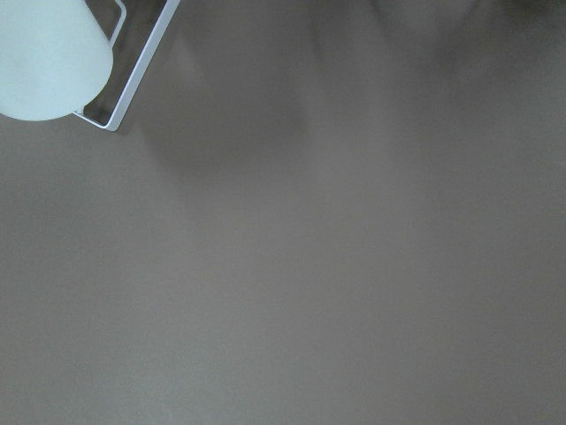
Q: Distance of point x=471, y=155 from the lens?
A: approximately 29.1 cm
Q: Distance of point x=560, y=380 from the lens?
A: approximately 29.8 cm
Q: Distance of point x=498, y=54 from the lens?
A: approximately 28.4 cm
